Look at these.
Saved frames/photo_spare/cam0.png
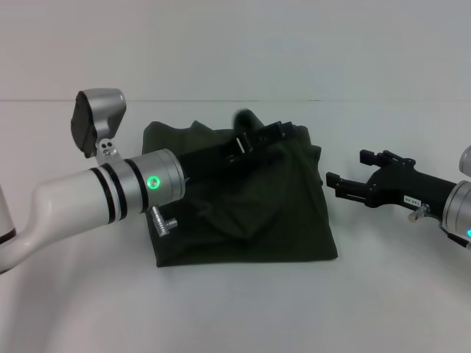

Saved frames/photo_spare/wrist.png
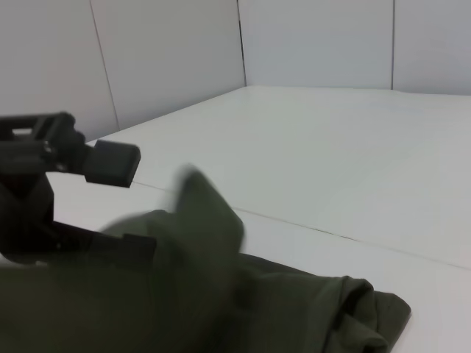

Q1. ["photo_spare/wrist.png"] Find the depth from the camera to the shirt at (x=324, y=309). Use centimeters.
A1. 31.6

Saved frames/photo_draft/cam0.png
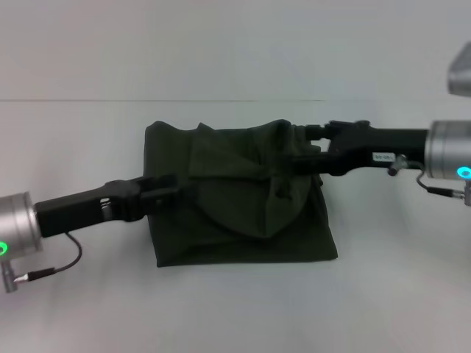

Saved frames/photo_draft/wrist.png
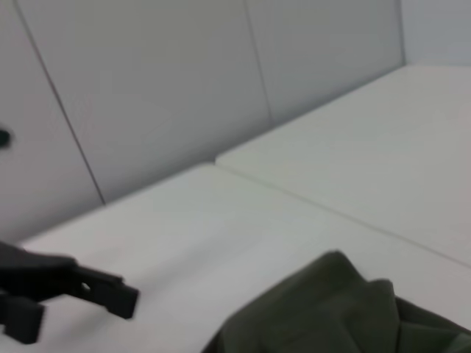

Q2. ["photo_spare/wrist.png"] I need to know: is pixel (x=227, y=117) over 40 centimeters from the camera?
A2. Yes.

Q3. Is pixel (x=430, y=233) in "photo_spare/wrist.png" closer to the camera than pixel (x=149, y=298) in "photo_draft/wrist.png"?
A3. Yes.

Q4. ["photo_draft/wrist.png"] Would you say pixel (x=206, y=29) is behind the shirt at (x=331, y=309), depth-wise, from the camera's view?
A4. Yes.

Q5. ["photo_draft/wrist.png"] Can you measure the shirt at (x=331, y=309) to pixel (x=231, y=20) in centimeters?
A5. 65.2

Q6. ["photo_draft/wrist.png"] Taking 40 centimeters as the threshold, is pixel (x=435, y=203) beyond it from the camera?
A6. Yes.

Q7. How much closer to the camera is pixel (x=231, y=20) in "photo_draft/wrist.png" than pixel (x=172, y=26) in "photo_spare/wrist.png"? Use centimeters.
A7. 13.6

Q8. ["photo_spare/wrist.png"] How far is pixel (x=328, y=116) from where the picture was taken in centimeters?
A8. 84.9

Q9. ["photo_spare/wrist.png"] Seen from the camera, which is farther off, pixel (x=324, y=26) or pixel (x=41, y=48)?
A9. pixel (x=324, y=26)

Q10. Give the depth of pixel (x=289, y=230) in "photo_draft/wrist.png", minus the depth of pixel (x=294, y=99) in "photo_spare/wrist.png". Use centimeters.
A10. -43.3

